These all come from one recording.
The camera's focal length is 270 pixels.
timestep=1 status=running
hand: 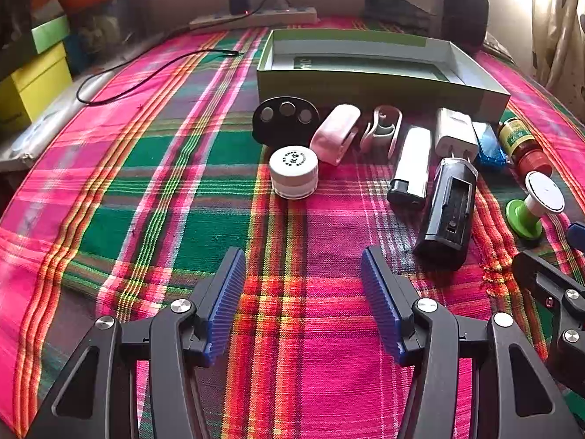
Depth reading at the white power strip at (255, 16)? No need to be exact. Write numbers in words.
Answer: four hundred forty-two millimetres
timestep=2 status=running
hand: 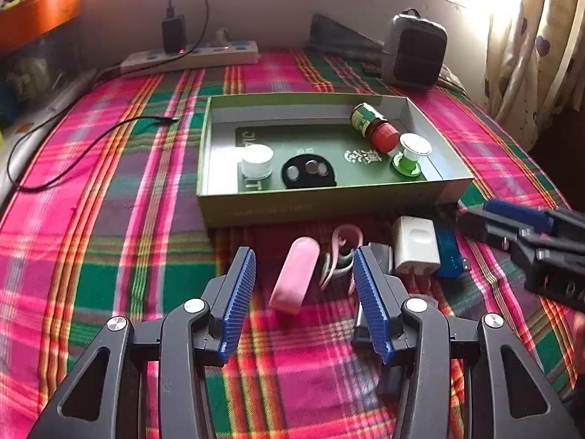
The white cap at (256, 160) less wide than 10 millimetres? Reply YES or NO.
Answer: NO
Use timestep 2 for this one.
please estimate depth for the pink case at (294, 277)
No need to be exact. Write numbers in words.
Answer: one hundred forty-nine millimetres
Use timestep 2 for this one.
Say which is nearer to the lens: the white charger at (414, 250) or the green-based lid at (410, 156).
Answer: the white charger
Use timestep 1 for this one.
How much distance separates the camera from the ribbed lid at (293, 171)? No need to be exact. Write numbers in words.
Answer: one hundred forty-one millimetres
